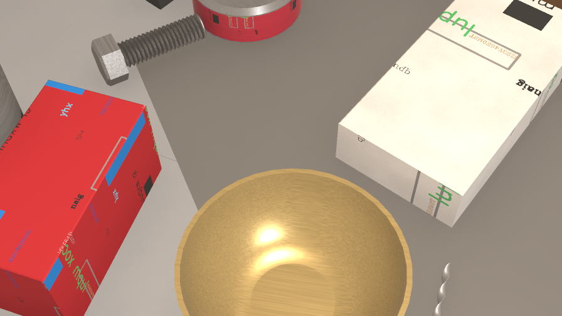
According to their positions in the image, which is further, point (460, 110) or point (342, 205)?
point (460, 110)

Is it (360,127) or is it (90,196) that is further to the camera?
(360,127)

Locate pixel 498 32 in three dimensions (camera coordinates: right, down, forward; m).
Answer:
(0.151, -0.087, 0.510)

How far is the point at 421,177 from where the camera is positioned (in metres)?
0.446

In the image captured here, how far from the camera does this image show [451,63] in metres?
0.493

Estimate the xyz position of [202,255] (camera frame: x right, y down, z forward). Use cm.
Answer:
(-4.5, 5.6, 42.2)

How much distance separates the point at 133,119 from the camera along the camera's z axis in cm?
43.1

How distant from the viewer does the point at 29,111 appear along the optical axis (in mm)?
435

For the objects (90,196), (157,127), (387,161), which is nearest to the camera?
(90,196)

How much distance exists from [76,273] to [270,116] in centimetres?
17.9

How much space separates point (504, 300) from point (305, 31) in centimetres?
25.1

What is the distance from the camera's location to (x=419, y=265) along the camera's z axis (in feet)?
1.467

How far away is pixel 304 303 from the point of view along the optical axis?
429mm

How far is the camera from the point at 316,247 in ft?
1.467

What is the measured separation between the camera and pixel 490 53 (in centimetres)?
49.8

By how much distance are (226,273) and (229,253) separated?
1.2cm

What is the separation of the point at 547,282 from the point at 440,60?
0.159 meters

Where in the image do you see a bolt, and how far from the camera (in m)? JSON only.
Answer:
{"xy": [143, 47], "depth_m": 0.530}
